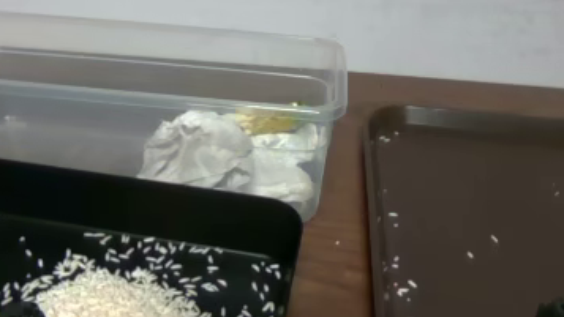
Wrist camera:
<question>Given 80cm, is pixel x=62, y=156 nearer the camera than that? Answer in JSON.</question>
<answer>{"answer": true}</answer>
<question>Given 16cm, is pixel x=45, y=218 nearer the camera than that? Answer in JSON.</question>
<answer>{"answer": false}</answer>
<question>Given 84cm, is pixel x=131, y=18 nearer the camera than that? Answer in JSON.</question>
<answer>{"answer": true}</answer>
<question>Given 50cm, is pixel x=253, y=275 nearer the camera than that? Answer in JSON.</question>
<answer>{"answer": true}</answer>
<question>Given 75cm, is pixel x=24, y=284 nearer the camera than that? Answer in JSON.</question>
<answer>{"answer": true}</answer>
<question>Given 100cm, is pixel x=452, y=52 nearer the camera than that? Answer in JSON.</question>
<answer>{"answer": true}</answer>
